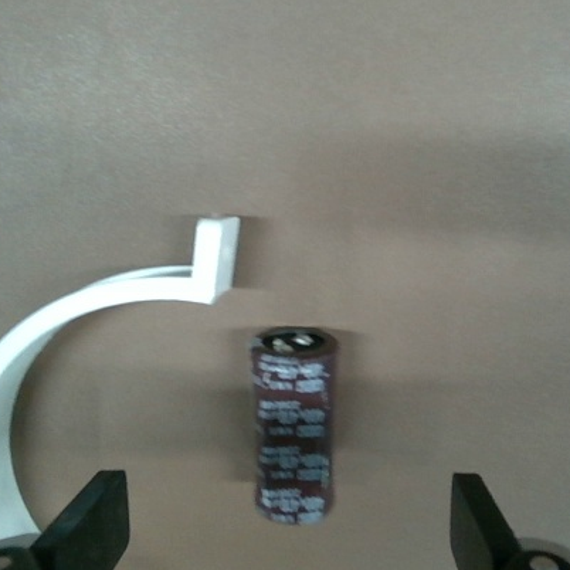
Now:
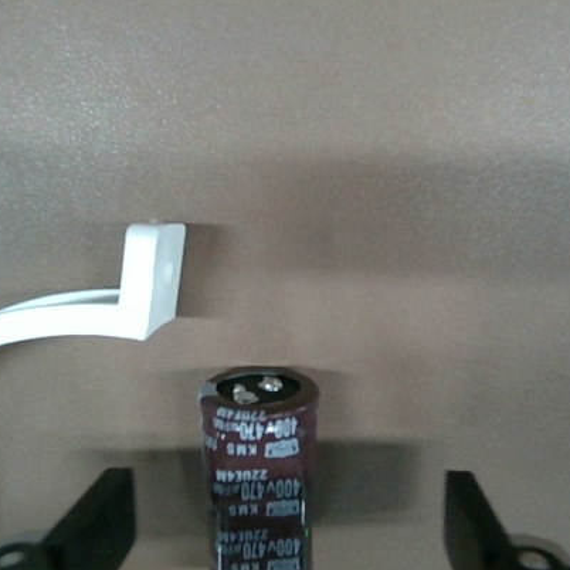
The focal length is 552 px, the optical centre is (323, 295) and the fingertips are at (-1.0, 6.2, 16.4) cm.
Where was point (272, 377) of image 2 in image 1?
[304, 335]
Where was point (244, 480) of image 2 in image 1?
[281, 409]
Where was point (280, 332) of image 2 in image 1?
[312, 300]
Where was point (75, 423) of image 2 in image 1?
[156, 365]
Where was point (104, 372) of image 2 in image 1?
[177, 328]
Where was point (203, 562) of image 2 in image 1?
[250, 477]
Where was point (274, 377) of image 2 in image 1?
[305, 335]
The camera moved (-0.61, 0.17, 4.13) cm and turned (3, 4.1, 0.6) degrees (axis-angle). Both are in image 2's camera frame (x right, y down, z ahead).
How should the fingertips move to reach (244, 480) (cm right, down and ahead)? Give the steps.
In image 1: (281, 409)
Lens distortion: small
Corrected for the turn = (281, 409) rotated by (-3, -4.1, -0.6) degrees = (242, 441)
Disparity in y = 441 - 480 = -39 px
Pixels from centre = 441 - 295 = 146 px
Depth = (focal length * move down - pixels from centre * move ahead) / disparity = (552 * 0.17 - 146 * 4.13) / (-39) = (93.84 - 602.98) / (-39) = -509.14 / (-39) = 13.1 cm
Right of the camera = (x - centre x) * depth / focal length = (244 - 323) * 13.1 / 552 = -1.9 cm
Down from the camera = (y - centre y) * depth / focal length = (480 - 295) * 13.1 / 552 = 4.4 cm
Offset = (right, down, depth) - fingertips = (-1.9, 4.4, 13.1) - (-1.0, 6.2, 16.4) = (-0.9, -1.8, -3.3) cm
Between the fingers? no
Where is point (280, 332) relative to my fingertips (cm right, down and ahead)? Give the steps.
In image 1: (312, 300)
Lens distortion: small
Corrected for the turn = (312, 300) rotated by (-3, -4.1, -0.6) degrees = (272, 329)
Disparity in x = 272 - 280 = -8 px, too small to triangulate
Depth ≈ 14.9 cm
Right of the camera = (x - centre x) * depth / focal length = (280 - 323) * 14.9 / 552 = -1.2 cm
Down from the camera = (y - centre y) * depth / focal length = (332 - 295) * 14.9 / 552 = 1.0 cm
Offset = (right, down, depth) - fingertips = (-1.2, 1.0, 14.9) - (-1.0, 6.2, 16.4) = (-0.2, -5.2, -1.5) cm
Between the fingers? no
